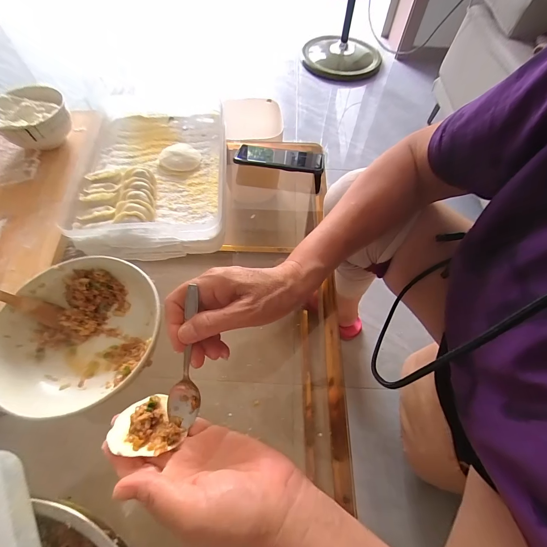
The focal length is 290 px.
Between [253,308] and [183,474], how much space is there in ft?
0.449

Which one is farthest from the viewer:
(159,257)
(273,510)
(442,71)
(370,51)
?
(370,51)

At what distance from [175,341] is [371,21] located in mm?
2440

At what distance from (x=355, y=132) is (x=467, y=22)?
1.799ft

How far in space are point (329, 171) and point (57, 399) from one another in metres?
1.143

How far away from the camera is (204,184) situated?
47.0 cm

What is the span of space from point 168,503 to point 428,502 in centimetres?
71.3

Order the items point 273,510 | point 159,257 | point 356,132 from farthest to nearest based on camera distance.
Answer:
1. point 356,132
2. point 159,257
3. point 273,510

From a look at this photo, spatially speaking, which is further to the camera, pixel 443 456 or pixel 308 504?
pixel 443 456

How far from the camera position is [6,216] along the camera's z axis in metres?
0.445

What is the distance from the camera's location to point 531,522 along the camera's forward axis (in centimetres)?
22.6

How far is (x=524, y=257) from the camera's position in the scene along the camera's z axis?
23.4 centimetres

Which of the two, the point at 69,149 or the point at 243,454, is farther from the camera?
the point at 69,149

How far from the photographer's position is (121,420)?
25.4cm

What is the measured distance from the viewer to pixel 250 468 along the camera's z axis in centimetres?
21.4

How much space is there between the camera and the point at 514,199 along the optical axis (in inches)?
9.37

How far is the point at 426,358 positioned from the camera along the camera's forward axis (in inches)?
23.71

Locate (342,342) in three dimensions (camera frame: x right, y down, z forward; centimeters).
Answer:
(19.3, 19.0, 79.5)

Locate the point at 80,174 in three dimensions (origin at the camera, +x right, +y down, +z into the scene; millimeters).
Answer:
(-309, -157, 457)

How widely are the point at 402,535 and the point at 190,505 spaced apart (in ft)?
2.198

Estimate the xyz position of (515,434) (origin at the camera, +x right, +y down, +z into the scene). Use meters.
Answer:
(0.201, 0.134, 0.238)

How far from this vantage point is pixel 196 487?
0.636ft

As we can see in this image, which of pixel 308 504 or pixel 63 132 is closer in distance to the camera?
pixel 308 504
